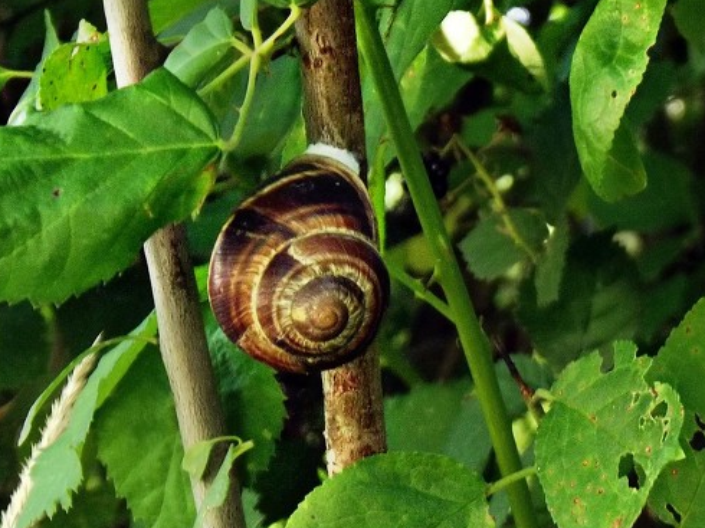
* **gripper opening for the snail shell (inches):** 1.2
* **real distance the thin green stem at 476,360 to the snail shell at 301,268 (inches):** 1.9
